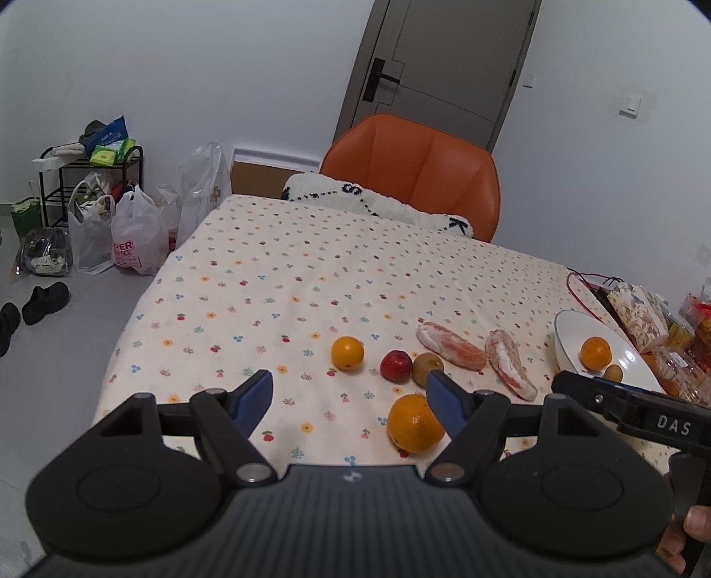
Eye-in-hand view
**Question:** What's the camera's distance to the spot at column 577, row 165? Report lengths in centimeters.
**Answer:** approximately 107.0 cm

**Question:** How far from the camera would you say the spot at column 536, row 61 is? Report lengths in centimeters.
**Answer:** approximately 123.3 cm

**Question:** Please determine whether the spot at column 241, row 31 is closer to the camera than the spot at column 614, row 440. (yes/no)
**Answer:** no

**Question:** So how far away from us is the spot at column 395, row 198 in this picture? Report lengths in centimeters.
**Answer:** approximately 87.2 cm

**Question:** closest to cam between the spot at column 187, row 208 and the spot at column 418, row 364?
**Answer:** the spot at column 418, row 364

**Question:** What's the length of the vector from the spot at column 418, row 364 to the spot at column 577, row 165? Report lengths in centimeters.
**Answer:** approximately 135.3 cm

